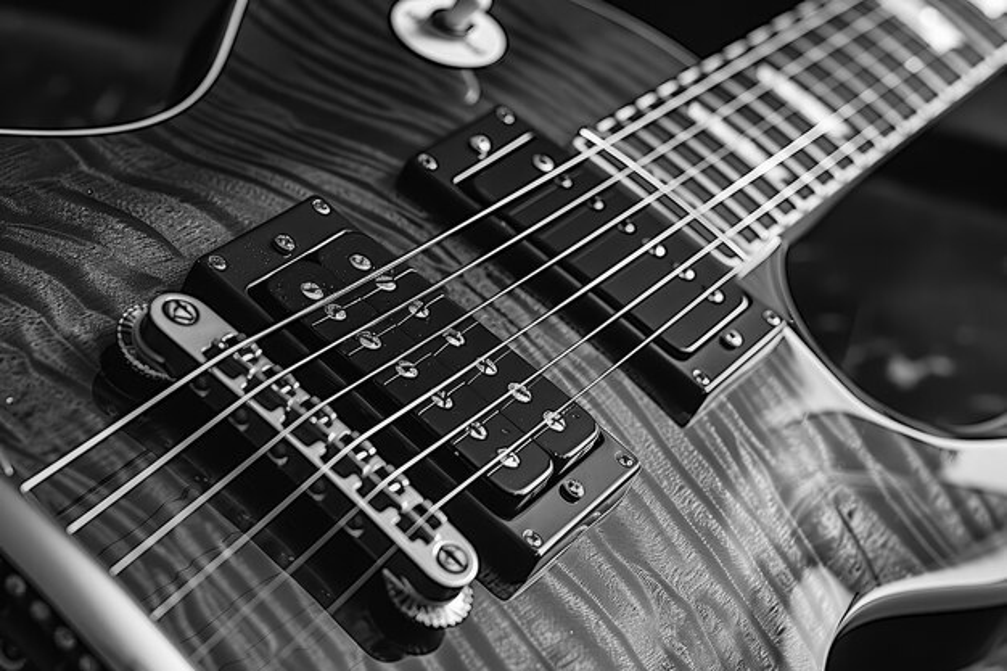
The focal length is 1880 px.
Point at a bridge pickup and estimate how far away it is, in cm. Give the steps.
Pixel: (423, 377)
Edge pixels: (243, 235), (591, 522)
Apparent span = sqrt((591 - 243)^2 + (522 - 235)^2) = 451 px
Actual span ≈ 9.1 cm
Distance from the camera = focal length * actual span / apparent span = 1880 * 9.1 / 451 = 37.9 cm
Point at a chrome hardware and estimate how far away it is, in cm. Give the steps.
Pixel: (320, 444)
Edge pixels: (160, 296), (472, 580)
Apparent span = sqrt((472 - 160)^2 + (580 - 296)^2) = 422 px
Actual span ≈ 8.0 cm
Distance from the camera = focal length * actual span / apparent span = 1880 * 8.0 / 422 = 35.6 cm
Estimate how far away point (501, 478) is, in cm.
36.9
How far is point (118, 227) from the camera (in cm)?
39.1
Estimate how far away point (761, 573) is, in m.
0.404
